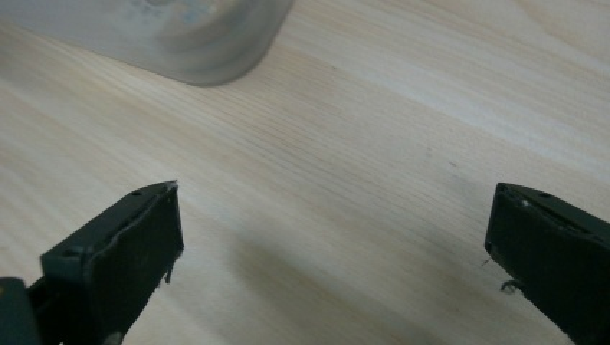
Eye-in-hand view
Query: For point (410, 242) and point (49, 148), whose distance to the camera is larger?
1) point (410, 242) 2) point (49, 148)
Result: 2
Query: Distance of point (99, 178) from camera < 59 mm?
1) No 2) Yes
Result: 1
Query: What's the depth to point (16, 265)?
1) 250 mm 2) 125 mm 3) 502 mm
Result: 2
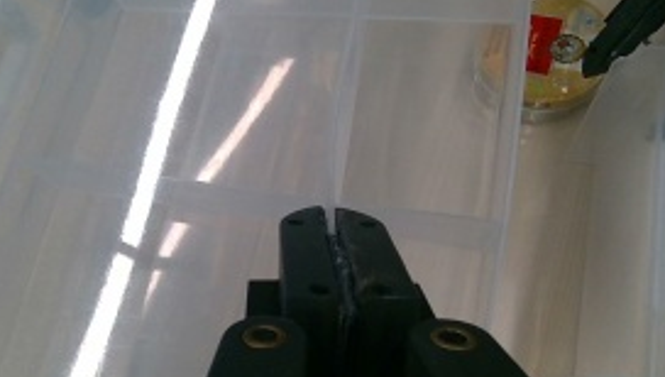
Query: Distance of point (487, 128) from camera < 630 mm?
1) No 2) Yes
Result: 2
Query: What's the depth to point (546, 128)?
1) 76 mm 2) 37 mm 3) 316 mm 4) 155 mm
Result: 3
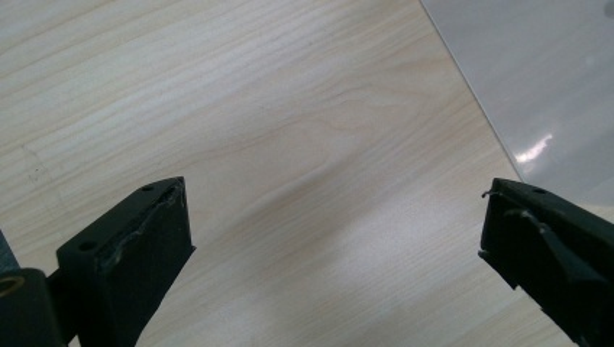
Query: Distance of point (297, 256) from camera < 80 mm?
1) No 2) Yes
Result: 1
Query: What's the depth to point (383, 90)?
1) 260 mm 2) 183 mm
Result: 2
